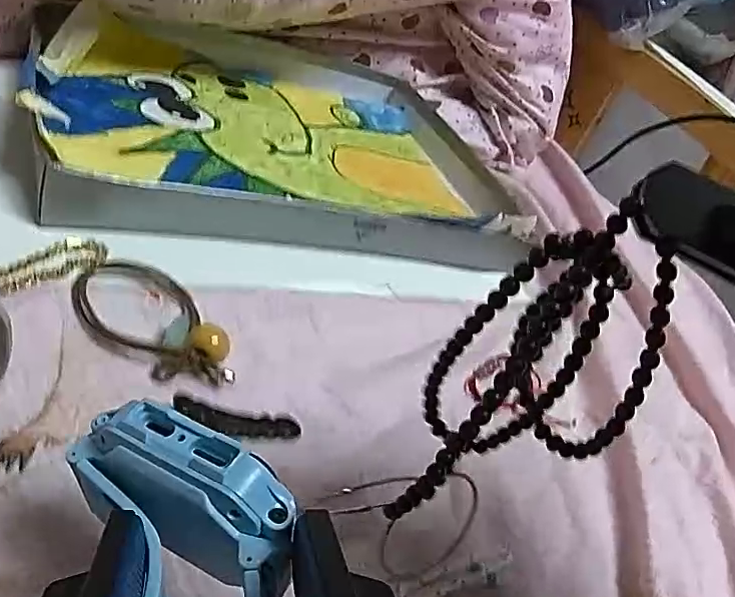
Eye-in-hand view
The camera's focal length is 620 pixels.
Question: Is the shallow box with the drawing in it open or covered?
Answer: Open

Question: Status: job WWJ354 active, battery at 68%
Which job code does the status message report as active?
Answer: The active job code is WWJ354.

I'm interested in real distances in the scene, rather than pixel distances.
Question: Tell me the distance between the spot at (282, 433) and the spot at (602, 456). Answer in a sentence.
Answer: That's roughly 20.9 centimeters.

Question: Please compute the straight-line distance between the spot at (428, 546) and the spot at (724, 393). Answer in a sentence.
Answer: It's about 37.2 centimeters.

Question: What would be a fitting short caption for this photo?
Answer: Beaded jewelry and a colorful cartoon drawing lie around a robot gripper at work.

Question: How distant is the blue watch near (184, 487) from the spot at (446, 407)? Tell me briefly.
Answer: Somewhere around 20.6 centimeters.

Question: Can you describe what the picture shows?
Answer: Dark grippers hold a light blue object over pink fabric, with a long string of black beads, some bracelets or cords, and a shallow box containing a bright cartoon drawing nearby.

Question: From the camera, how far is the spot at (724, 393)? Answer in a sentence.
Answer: I'd say 46.6 centimeters.

